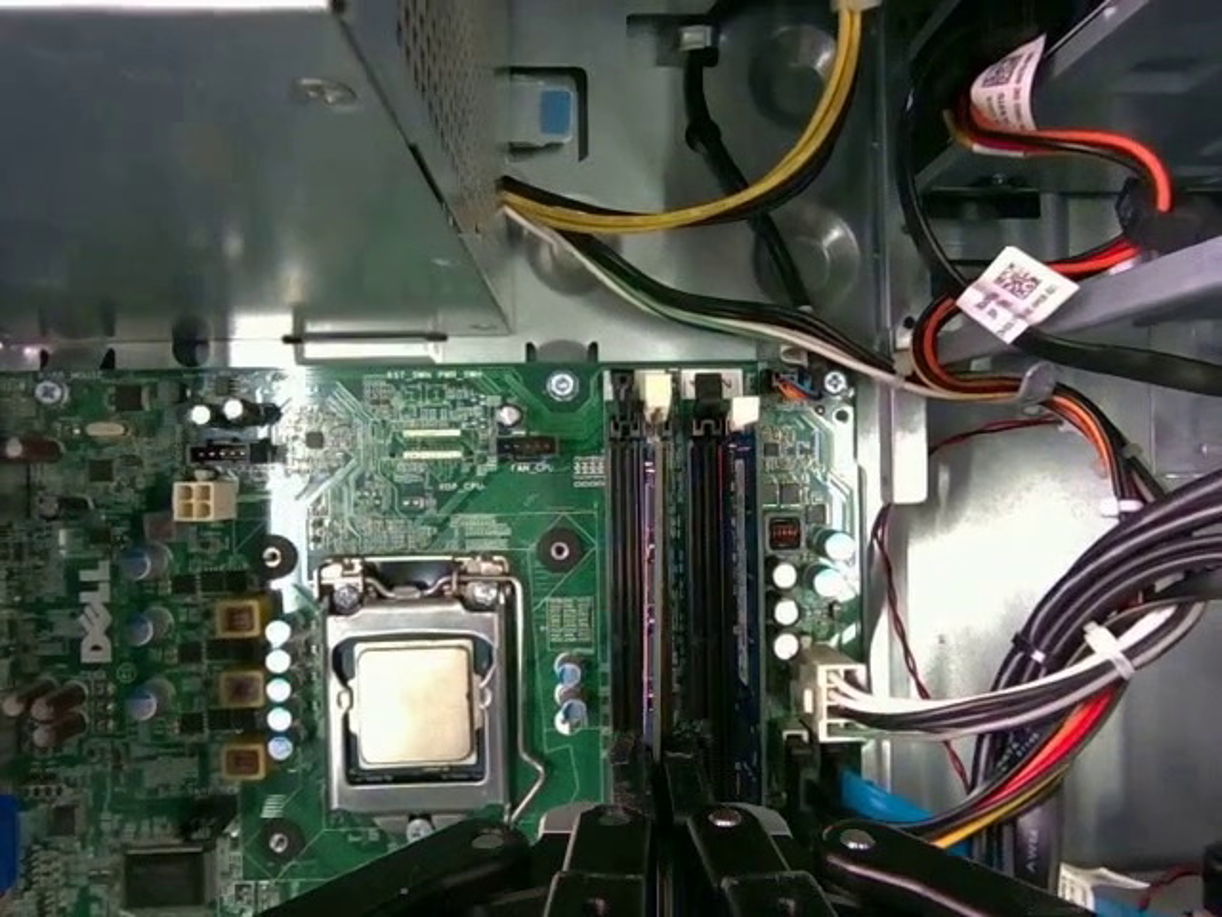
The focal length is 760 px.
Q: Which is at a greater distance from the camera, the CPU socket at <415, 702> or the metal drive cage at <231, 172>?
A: The CPU socket.
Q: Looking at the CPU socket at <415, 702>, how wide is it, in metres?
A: 0.045 m.
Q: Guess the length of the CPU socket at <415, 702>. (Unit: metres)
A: 0.066 m.
